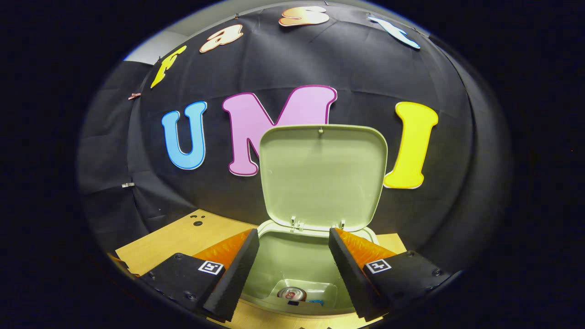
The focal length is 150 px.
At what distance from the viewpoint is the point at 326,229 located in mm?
235

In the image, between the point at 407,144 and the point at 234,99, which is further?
the point at 234,99

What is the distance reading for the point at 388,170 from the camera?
360mm

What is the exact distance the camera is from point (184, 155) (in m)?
0.496

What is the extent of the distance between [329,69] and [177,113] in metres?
0.594

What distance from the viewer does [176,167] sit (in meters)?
0.559

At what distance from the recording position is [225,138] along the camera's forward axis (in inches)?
17.43

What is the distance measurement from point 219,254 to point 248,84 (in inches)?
18.34

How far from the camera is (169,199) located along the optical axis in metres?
0.674

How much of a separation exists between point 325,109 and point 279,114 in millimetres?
125

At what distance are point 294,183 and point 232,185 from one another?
14.72 inches

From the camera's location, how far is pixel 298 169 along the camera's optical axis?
0.220 m

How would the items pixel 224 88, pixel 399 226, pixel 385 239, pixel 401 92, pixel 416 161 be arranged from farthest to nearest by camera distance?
pixel 385 239, pixel 399 226, pixel 224 88, pixel 416 161, pixel 401 92

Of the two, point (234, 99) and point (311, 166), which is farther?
point (234, 99)

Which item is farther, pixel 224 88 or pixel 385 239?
pixel 385 239

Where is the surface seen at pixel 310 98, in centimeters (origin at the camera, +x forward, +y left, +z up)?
(33.8, -4.7, 21.1)

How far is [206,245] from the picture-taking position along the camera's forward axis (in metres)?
0.474

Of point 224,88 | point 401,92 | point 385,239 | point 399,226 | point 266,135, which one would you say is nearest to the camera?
point 266,135

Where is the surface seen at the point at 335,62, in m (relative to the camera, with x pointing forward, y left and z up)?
(0.284, -0.116, 0.332)

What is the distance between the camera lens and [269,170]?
0.231m

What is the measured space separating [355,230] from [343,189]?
90 millimetres

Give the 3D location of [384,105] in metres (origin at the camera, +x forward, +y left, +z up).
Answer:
(0.297, -0.241, 0.191)

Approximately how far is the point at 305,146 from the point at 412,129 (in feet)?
1.113
